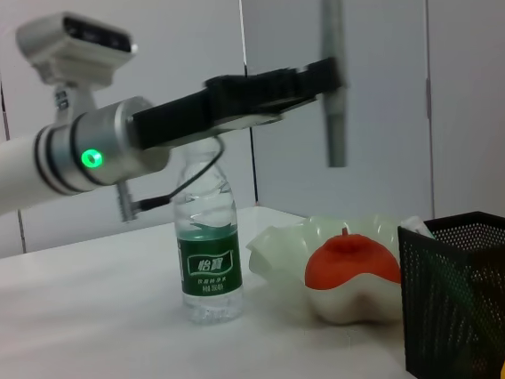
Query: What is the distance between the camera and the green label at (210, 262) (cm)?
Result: 49.9
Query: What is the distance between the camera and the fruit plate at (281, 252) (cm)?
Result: 58.9
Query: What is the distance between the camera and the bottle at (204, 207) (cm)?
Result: 49.9
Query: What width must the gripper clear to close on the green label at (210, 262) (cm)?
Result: 5.6
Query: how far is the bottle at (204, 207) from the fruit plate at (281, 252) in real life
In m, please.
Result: 0.131
